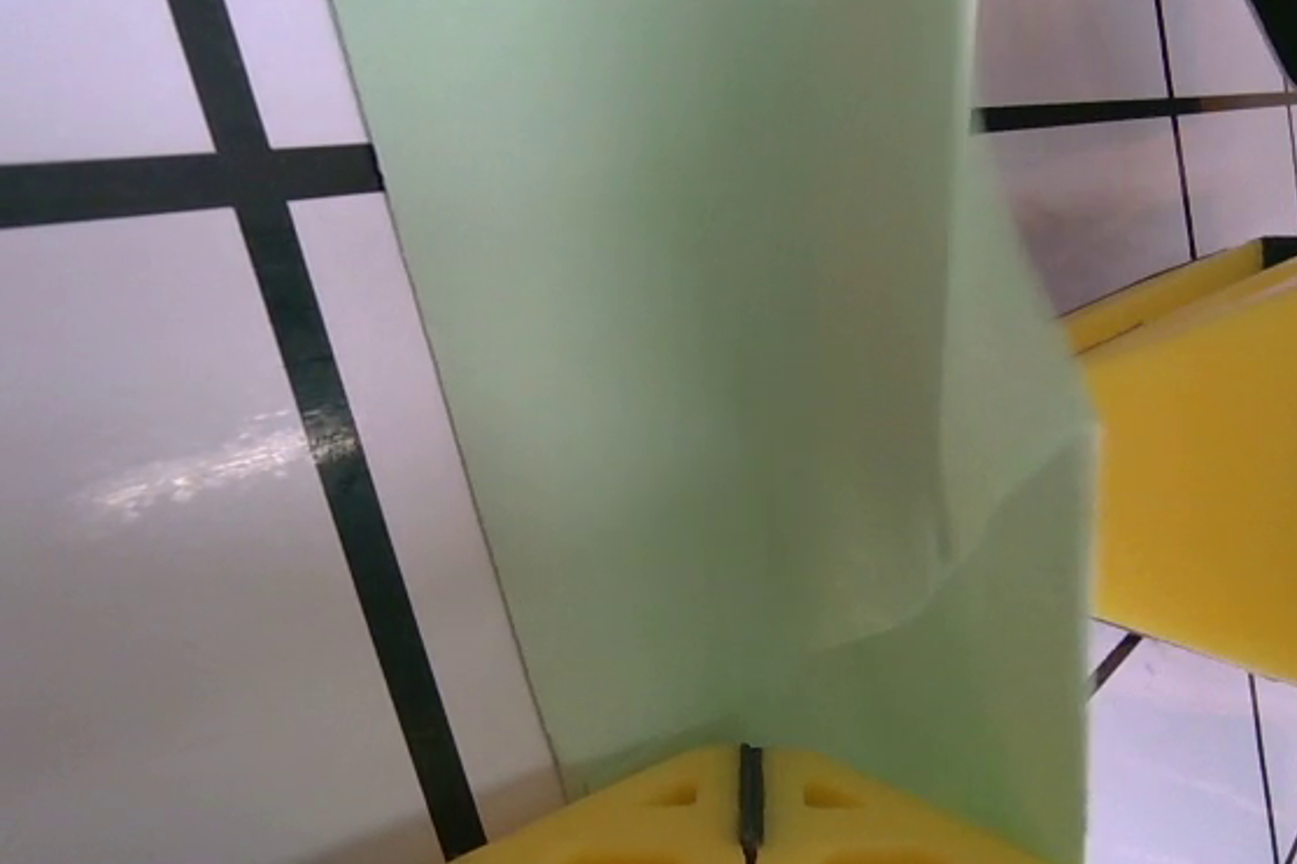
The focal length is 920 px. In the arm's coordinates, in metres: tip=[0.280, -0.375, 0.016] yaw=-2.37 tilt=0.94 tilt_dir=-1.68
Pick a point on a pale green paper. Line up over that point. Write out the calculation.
Pale green paper: pixel (771, 418)
Spot straight below the gripper: (701, 781)
Error right in the picture ≈ 0.004 m
Error up in the picture ≈ 0.040 m
Picture right, in the arm's axes = (cos(yaw), sin(yaw)) = (cos(-2.37), sin(-2.37)) = (-0.717, -0.697)
Picture up, in the arm's axes = (-sin(yaw), cos(yaw)) = (0.697, -0.717)
Move = error right · picture right + error up · picture up = 0.004 · (-0.717, -0.697) + 0.040 · (0.697, -0.717) = (0.025, -0.031) m
New position = tip + move = (0.280, -0.375) + (0.025, -0.031) = (0.305, -0.406) m
Distance to move = √(0.025² + (-0.031)²) = 0.040 m
Lined up to begin with (within 0.02 m)? 0.040 ≥ 0.02, so no
